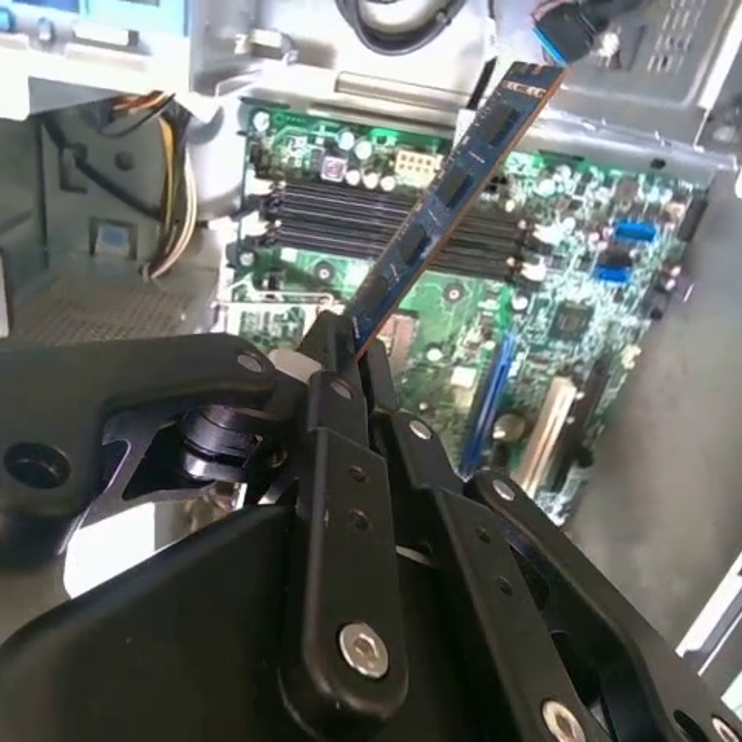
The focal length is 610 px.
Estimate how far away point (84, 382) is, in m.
0.085
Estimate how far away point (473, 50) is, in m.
0.303
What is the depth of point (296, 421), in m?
0.117
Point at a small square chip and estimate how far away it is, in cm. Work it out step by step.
Position in the image: (574, 317)
Endpoints: (564, 341), (577, 304)
Apparent size = √((577 - 564)² + (341 - 304)²) = 39 px
Real size ≈ 2.3 cm
Distance = focal length × real size / apparent size = 610 × 2.3 / 39 = 36.0 cm
